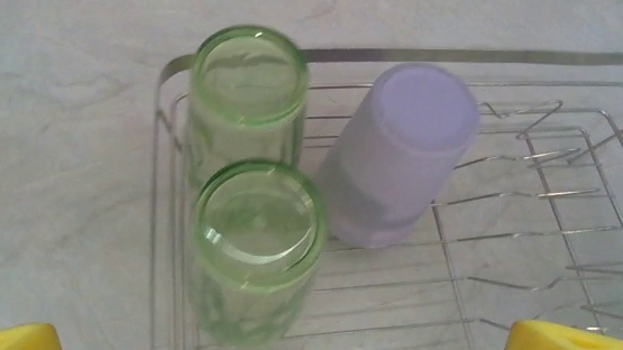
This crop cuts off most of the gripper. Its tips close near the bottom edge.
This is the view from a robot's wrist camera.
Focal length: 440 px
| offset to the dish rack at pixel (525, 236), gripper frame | right: 21.7 cm, then down: 14.0 cm, then forward: 25.6 cm |
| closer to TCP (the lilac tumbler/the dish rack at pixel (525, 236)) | the lilac tumbler |
